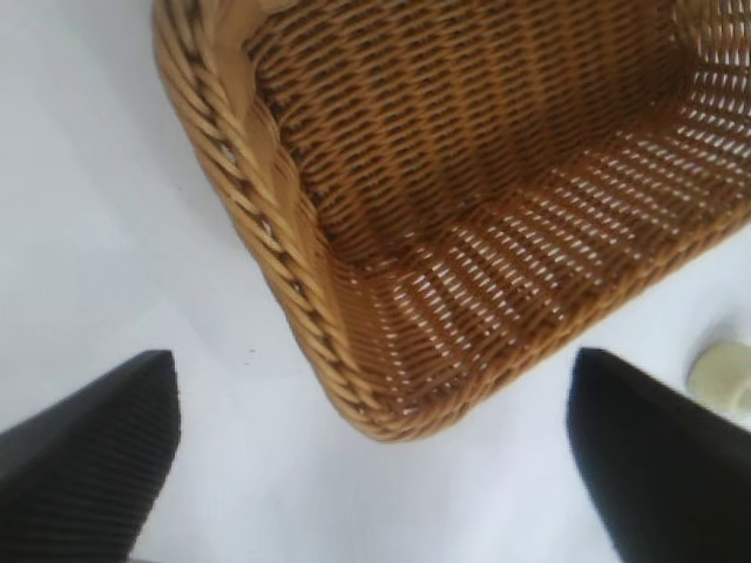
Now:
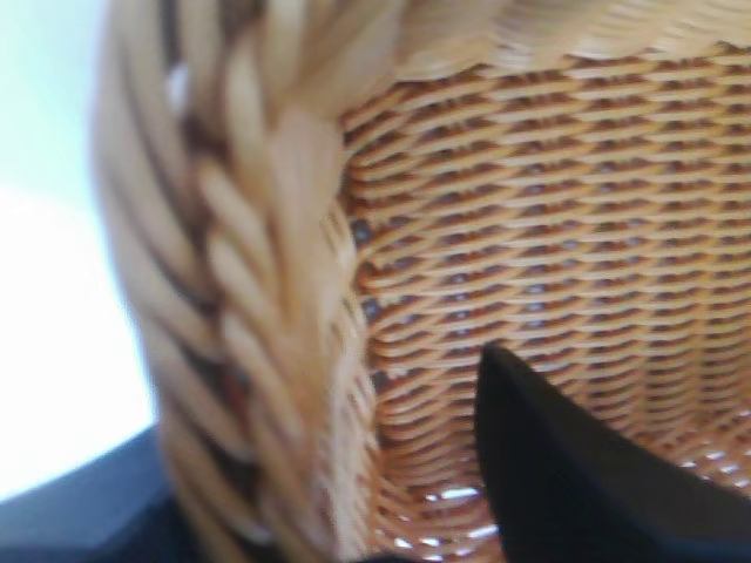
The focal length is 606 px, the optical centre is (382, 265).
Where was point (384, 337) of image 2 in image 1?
[308, 170]
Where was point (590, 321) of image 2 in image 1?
[432, 132]
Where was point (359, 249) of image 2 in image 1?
[278, 120]
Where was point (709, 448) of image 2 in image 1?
[534, 196]
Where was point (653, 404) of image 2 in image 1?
[490, 176]
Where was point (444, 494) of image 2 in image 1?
[377, 264]
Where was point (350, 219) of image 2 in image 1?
[267, 104]
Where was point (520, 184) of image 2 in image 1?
[361, 56]
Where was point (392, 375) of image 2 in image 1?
[321, 193]
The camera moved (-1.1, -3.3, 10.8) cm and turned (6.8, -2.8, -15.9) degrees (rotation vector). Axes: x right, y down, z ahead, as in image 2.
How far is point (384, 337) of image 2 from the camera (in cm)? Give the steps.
Same point in image 1: (308, 170)
Lens distortion: small
Without the rotation = (308, 170) rotated by (-6.8, 2.8, 15.9) degrees = (357, 230)
Disparity in y = 230 - 337 = -107 px
Pixels from centre = 230 - 265 = -35 px
Depth = (focal length × move down - pixels from centre × move ahead) / disparity = (606 × (-3.3) - (-35) × 10.8) / (-107) = (-1999.8 - (-378)) / (-107) = -1621.8 / (-107) = 15.2 cm
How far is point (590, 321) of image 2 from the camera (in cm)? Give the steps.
Same point in image 1: (432, 132)
Lens distortion: small
Without the rotation = (432, 132) rotated by (-6.8, 2.8, 15.9) degrees = (485, 227)
Disparity in x = 485 - 590 = -105 px
Pixels from centre = 485 - 382 = 103 px
Depth = (focal length × move right - pixels from centre × move ahead) / disparity = (606 × (-1.1) - 103 × 10.8) / (-105) = (-666.6 - 1112.4) / (-105) = -1779 / (-105) = 16.9 cm
